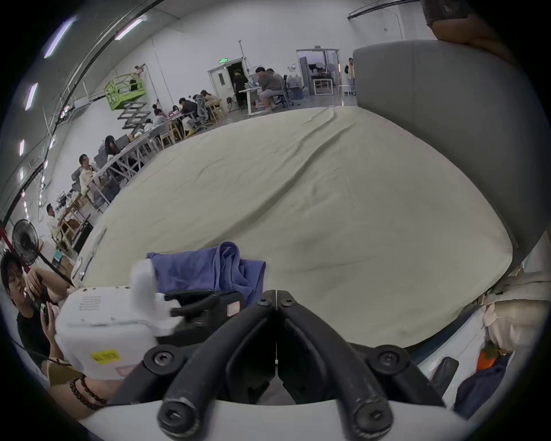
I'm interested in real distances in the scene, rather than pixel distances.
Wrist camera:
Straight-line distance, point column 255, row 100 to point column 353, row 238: 470.7cm.
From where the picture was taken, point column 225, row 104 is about 526.5cm away.
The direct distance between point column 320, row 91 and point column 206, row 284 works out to 749.9cm.
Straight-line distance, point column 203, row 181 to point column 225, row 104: 673.6cm.
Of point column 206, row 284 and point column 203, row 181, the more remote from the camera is point column 203, row 181.
